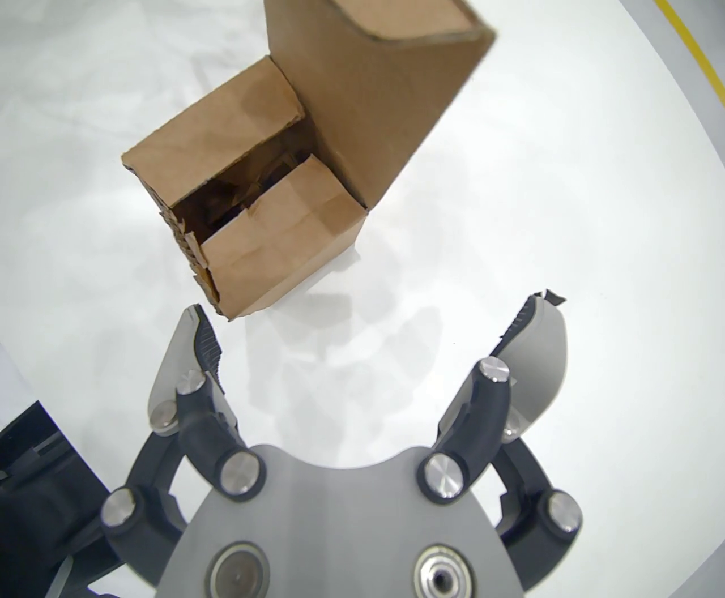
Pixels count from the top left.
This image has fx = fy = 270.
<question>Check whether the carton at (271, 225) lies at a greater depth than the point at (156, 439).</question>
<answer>yes</answer>
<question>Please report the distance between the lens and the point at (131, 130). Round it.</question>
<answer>around 19 centimeters</answer>
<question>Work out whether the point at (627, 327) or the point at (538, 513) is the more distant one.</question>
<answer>the point at (627, 327)</answer>
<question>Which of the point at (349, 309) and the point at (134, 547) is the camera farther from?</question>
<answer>the point at (349, 309)</answer>
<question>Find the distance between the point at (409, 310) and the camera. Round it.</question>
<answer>around 21 centimeters</answer>
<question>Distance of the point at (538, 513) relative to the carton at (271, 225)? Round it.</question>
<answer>around 13 centimeters</answer>
